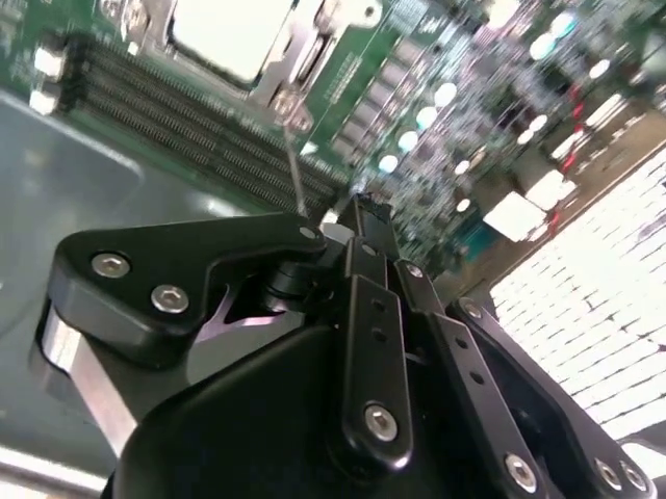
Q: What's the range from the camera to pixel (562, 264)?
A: 17.0 centimetres
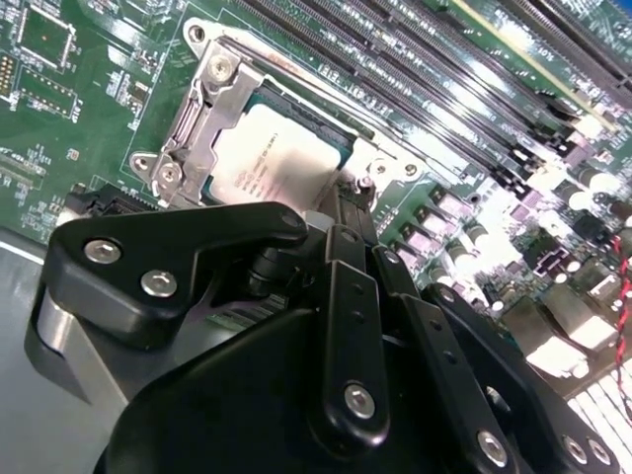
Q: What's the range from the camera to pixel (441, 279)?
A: 17.7 centimetres
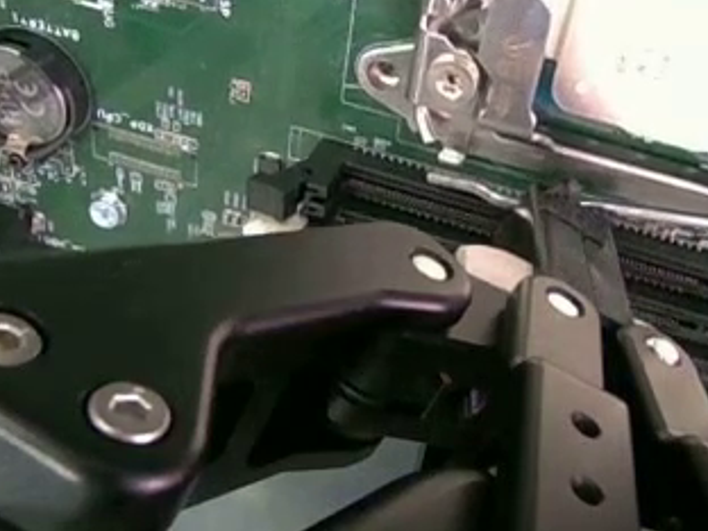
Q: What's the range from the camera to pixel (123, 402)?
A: 7.6 centimetres
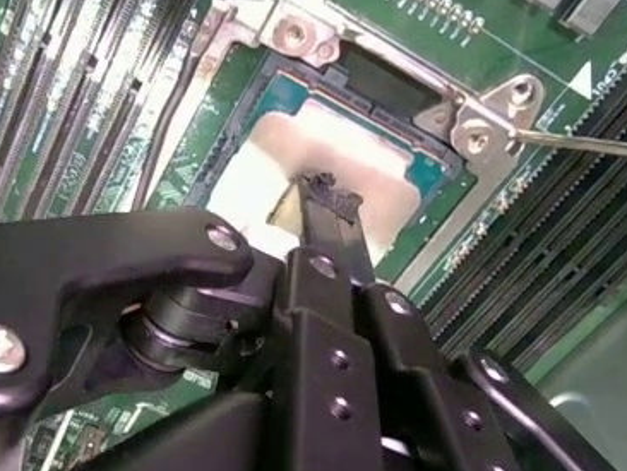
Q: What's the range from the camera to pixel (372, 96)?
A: 15.0 centimetres
